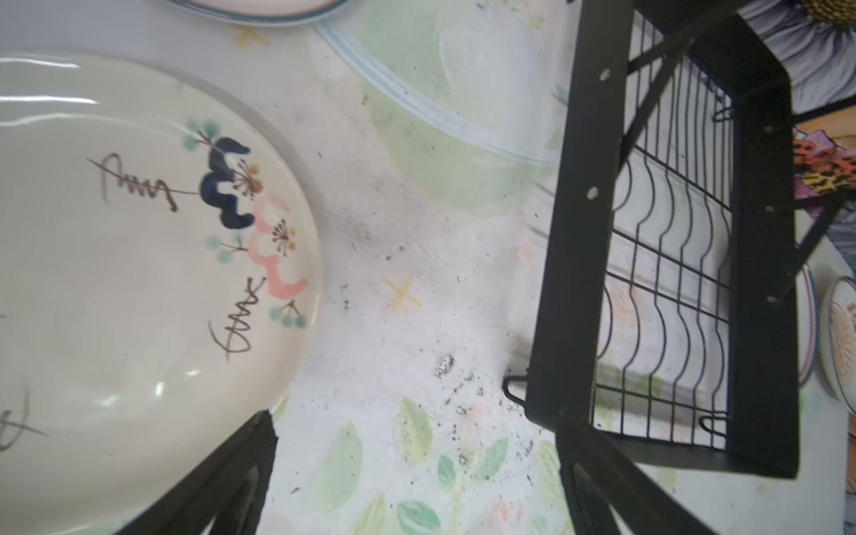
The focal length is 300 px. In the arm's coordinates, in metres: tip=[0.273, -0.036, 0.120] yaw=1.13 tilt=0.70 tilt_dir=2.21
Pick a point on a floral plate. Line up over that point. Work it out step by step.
Floral plate: at (138, 277)
Spot straight below the gripper: (351, 365)
Gap right in the picture ≈ -0.113 m
Gap up in the picture ≈ 0.050 m
Picture right, in the arm's axes = (cos(yaw), sin(yaw)) = (cos(1.13), sin(1.13)) = (0.427, 0.904)
Picture up, in the arm's axes = (-sin(yaw), cos(yaw)) = (-0.904, 0.427)
Move = gap right × picture right + gap up × picture up = -0.113 × (0.427, 0.904) + 0.050 × (-0.904, 0.427) = (-0.093, -0.081) m
Target = tip + move = (0.273, -0.036) + (-0.093, -0.081) = (0.180, -0.117) m
Distance to move = √((-0.093)² + (-0.081)²) = 0.123 m
Already lined up (within 0.02 m)? 0.123 ≥ 0.02, so no
